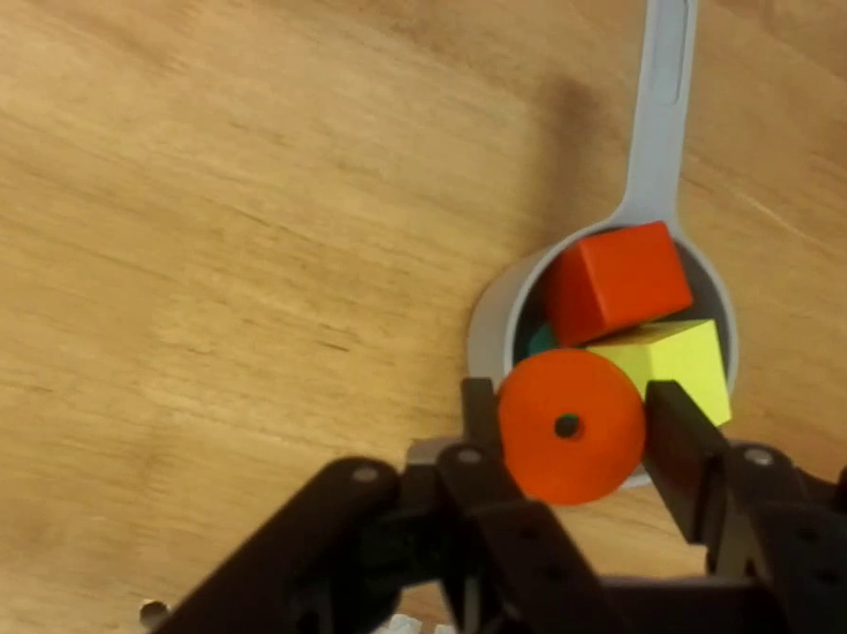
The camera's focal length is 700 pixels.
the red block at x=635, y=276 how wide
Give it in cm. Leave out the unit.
3.1
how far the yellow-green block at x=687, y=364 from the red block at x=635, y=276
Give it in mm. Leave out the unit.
35
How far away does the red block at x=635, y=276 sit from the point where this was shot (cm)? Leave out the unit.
21.1
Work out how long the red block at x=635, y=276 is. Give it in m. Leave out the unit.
0.045
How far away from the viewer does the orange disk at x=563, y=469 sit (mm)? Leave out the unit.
164
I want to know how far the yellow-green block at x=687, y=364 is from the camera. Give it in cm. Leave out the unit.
22.1
